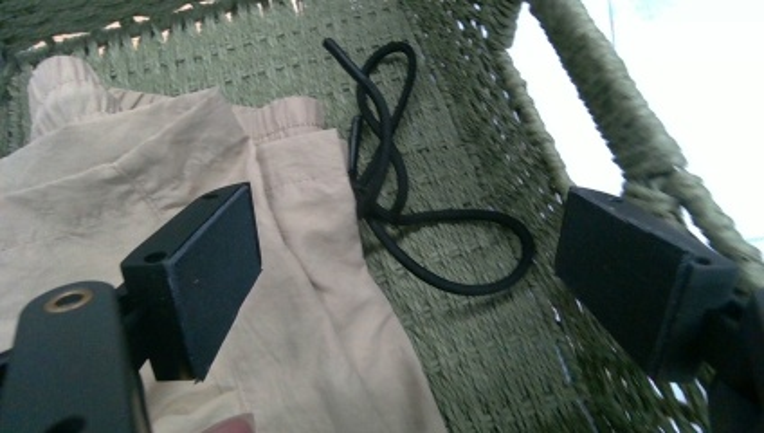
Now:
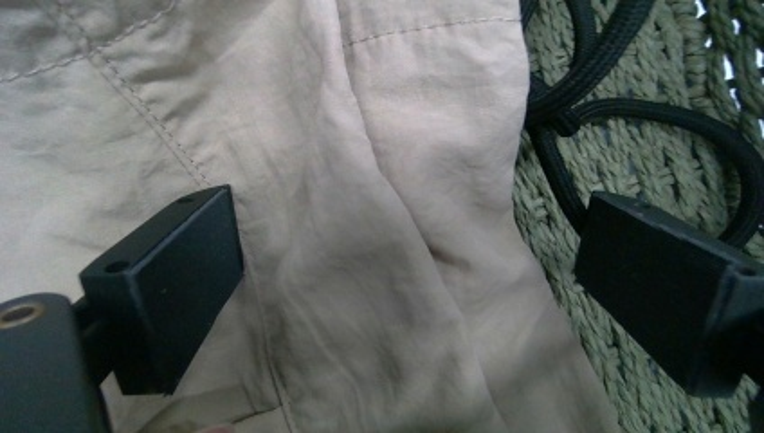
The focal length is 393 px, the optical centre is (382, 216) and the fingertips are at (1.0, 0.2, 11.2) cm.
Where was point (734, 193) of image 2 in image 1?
[515, 250]
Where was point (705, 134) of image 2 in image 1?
[487, 218]
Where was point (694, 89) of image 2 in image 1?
[483, 193]
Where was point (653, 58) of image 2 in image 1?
[458, 179]
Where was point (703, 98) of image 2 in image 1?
[488, 198]
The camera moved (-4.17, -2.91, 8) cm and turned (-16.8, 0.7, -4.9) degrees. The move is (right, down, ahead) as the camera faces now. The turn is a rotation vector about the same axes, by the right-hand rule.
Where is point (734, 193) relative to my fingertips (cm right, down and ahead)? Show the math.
In image 1: (515, 250)
Lens distortion: small
Corrected for the turn = (515, 250) rotated by (16.8, -0.7, 4.9) degrees = (513, 145)
Disparity in x = 513 - 734 = -221 px
Pixels from centre = 513 - 382 = 131 px
Depth = (focal length * move right - pixels from centre * move ahead) / disparity = (393 * (-4.17) - 131 * 8) / (-221) = (-1638.81 - 1048) / (-221) = -2686.81 / (-221) = 12.2 cm
Right of the camera ≈ 11.1 cm
Down from the camera ≈ -0.7 cm
Offset = (right, down, depth) - fingertips = (11.1, -0.7, 12.2) - (1.0, 0.2, 11.2) = (10.1, -0.9, 1.0) cm
Between the fingers? no
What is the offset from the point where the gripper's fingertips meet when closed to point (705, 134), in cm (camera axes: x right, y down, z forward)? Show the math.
In image 1: (487, 218)
Lens distortion: small
Corrected for the turn = (487, 218) rotated by (16.8, -0.7, 4.9) degrees = (490, 109)
Disparity in x = 490 - 705 = -215 px
Pixels from centre = 490 - 382 = 108 px
Depth = (focal length * move right - pixels from centre * move ahead) / disparity = (393 * (-4.17) - 108 * 8) / (-215) = (-1638.81 - 864) / (-215) = -2502.81 / (-215) = 11.6 cm
Right of the camera ≈ 9.7 cm
Down from the camera ≈ -2.5 cm
Offset = (right, down, depth) - fingertips = (9.7, -2.5, 11.6) - (1.0, 0.2, 11.2) = (8.7, -2.7, 0.4) cm
Between the fingers? no
